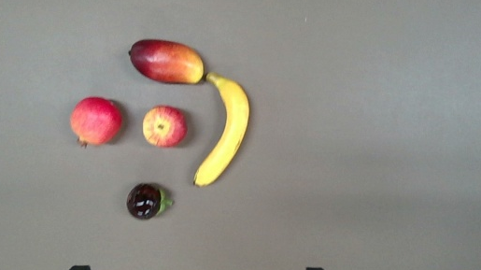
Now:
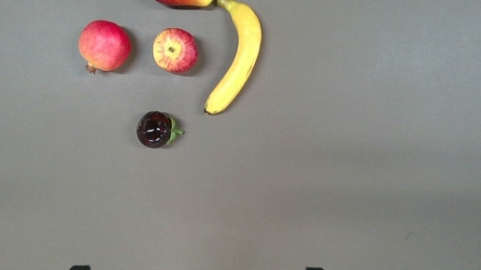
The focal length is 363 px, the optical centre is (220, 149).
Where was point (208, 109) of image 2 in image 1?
[197, 182]
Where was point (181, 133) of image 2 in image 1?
[171, 203]
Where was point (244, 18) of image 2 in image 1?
[232, 94]
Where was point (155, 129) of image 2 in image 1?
[145, 202]
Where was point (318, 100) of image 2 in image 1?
[306, 171]
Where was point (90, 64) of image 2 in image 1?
[81, 139]
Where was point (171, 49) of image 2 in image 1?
[160, 127]
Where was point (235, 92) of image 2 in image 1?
[224, 166]
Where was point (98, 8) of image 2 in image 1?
[90, 83]
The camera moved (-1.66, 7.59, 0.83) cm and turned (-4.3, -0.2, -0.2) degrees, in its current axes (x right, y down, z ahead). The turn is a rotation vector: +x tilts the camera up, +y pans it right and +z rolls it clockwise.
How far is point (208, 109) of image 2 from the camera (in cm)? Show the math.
Same point in image 1: (197, 182)
Lens distortion: small
Corrected for the turn = (197, 182) rotated by (4.3, 0.2, 0.2) degrees = (198, 155)
Shift in y = 155 - 109 = 46 px
Pixels from centre = 155 - 149 = 6 px
Depth = (focal length · move down - pixels from centre · move ahead) / shift = (363 · 7.59 - 6 · 0.83) / 46 = (2755.17 - 4.98) / 46 = 2750.19 / 46 = 59.8 cm
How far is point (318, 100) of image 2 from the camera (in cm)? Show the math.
Same point in image 1: (306, 171)
Lens distortion: small
Corrected for the turn = (306, 171) rotated by (4.3, 0.2, 0.2) degrees = (307, 144)
Shift in y = 144 - 100 = 44 px
Pixels from centre = 144 - 149 = -5 px
Depth = (focal length · move down - pixels from centre · move ahead) / shift = (363 · 7.59 - (-5) · 0.83) / 44 = (2755.17 - (-4.15)) / 44 = 2759.32 / 44 = 62.7 cm
